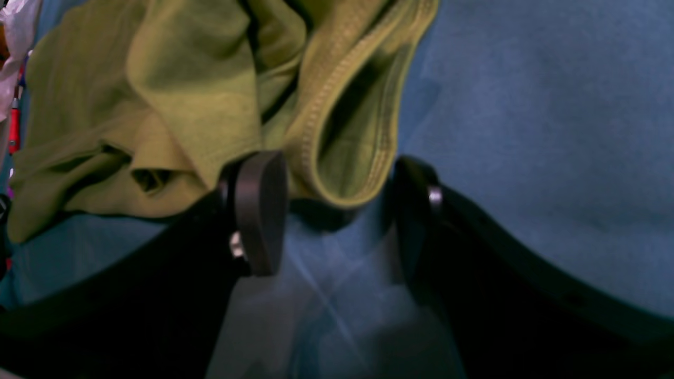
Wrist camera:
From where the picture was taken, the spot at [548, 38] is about 10 centimeters away.
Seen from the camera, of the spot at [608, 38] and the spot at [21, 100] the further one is the spot at [21, 100].
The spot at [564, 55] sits 10 centimeters from the camera.
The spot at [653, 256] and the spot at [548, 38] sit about 8 centimeters from each other.
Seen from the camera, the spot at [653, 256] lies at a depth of 8 centimeters.
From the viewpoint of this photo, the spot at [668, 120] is 8 centimeters away.
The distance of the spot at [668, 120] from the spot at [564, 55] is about 3 centimeters.
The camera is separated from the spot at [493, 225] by 7 centimeters.
